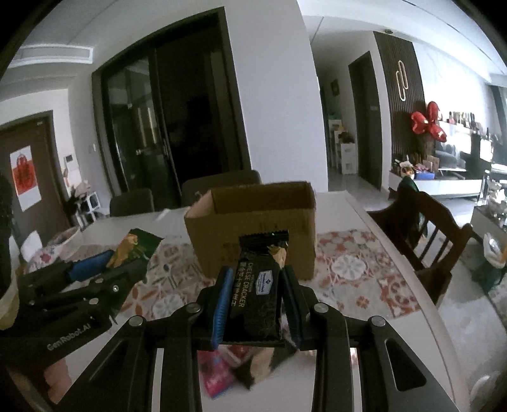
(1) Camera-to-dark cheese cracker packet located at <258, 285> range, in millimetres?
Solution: 102
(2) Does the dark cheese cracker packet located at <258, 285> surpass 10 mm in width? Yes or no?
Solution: yes
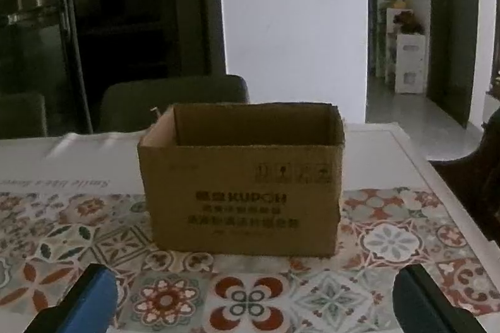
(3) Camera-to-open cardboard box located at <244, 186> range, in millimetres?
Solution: 424
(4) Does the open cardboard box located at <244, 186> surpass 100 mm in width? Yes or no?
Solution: yes
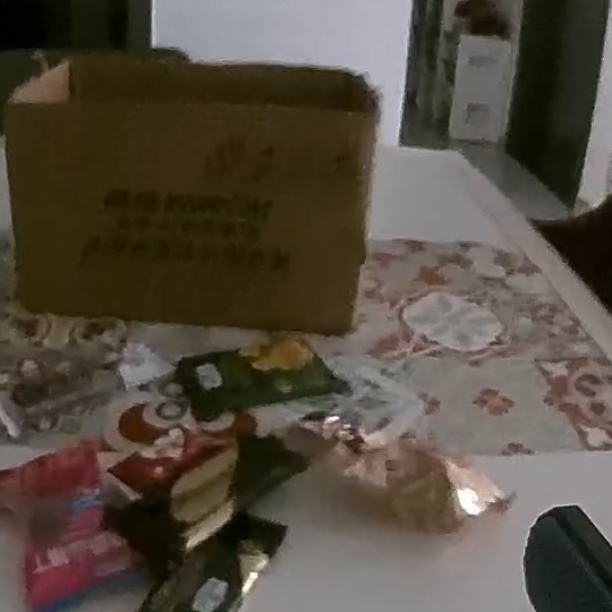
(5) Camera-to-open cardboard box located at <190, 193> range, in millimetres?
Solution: 416
